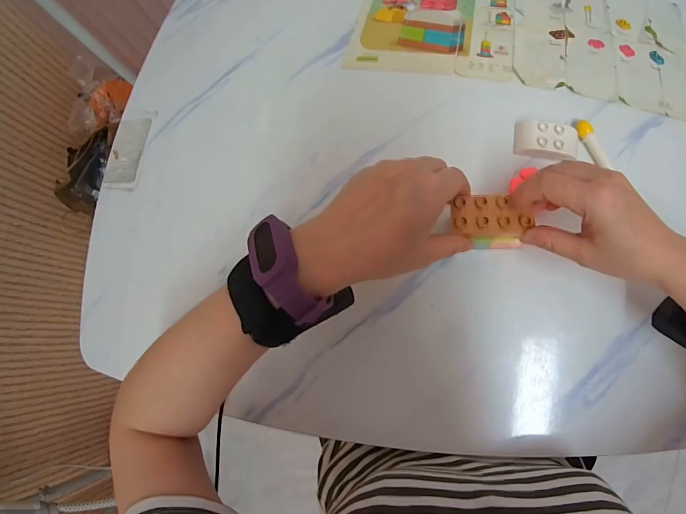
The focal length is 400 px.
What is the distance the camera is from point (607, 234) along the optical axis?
20.8cm

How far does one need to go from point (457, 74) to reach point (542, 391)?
0.318 m

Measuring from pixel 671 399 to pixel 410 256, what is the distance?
0.977 feet

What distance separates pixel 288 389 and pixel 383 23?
0.394 metres

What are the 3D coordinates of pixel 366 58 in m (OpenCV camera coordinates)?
(0.015, -0.209, 0.388)

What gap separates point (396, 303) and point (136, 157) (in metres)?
0.369

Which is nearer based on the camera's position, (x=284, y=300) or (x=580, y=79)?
(x=284, y=300)

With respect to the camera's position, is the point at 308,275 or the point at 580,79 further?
the point at 580,79

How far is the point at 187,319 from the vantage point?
246 mm

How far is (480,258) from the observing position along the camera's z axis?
0.332 metres

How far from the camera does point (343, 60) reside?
39.6cm

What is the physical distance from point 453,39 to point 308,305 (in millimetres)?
325

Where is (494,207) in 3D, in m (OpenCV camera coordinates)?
(0.112, -0.038, 0.280)

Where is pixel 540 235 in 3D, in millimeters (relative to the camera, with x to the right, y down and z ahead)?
(138, -15, 256)

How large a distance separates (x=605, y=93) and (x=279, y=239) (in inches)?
13.92

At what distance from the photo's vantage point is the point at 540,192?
0.236m

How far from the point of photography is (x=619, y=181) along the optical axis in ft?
0.676

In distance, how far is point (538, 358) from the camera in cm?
30.4

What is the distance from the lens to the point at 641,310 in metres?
0.286

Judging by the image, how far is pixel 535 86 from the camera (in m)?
0.341
